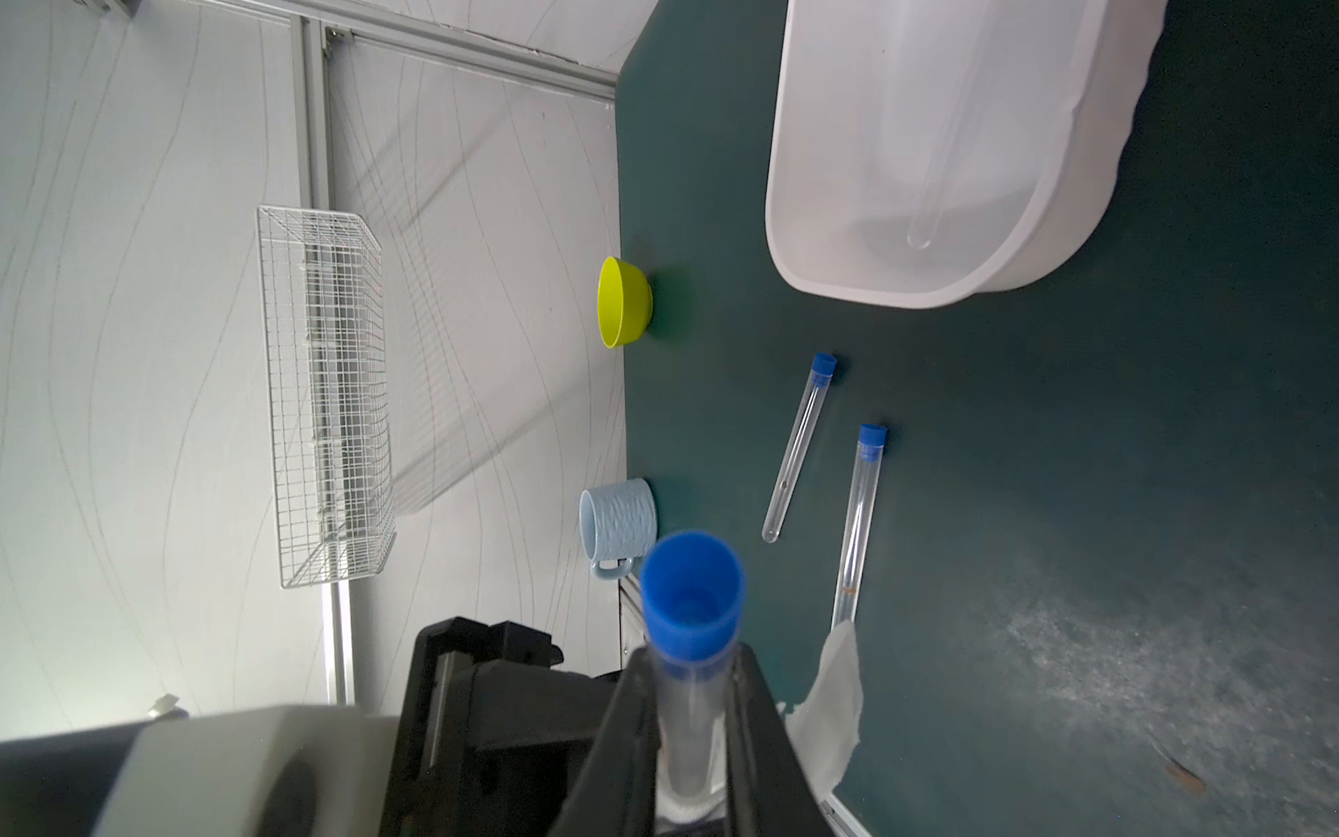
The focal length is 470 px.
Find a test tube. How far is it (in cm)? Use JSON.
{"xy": [820, 373], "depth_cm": 33.0}
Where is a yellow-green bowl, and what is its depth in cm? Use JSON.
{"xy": [625, 291], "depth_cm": 58.9}
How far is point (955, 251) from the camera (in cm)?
24.7
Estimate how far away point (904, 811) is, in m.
0.29
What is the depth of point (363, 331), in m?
0.61
